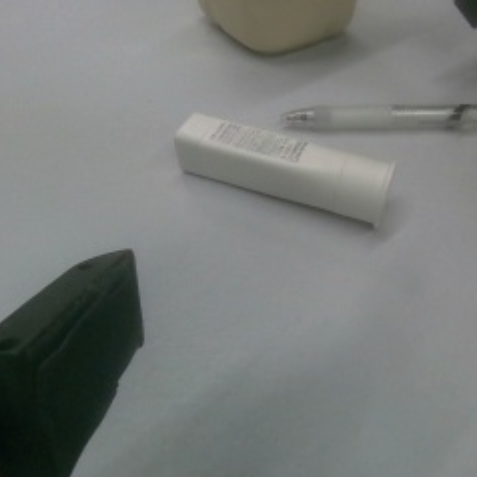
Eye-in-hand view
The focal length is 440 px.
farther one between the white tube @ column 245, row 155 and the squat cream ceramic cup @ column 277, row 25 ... squat cream ceramic cup
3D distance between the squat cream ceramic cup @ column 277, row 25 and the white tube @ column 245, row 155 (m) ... 0.108
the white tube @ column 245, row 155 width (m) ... 0.023
